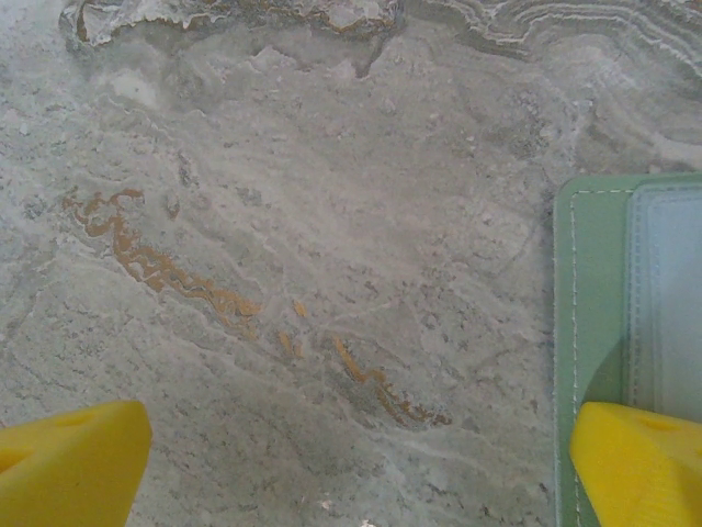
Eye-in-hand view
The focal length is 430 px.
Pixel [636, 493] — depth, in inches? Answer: About 3 in
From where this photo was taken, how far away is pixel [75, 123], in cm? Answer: About 13 cm
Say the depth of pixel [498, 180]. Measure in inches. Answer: About 4 in
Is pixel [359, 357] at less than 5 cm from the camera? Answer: No
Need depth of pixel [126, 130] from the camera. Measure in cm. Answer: About 13 cm
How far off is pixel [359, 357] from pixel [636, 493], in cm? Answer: About 6 cm
